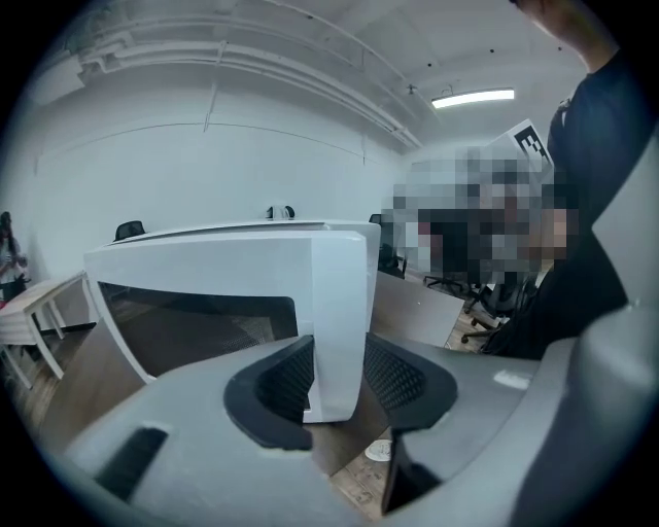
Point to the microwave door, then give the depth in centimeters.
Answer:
(x=247, y=262), 6 cm
